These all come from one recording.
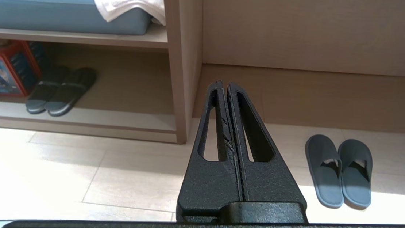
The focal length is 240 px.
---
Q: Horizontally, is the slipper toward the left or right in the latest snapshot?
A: right
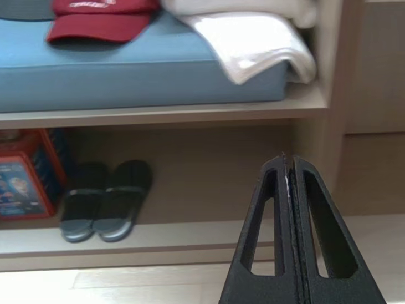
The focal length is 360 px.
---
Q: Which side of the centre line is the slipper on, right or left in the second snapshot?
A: left
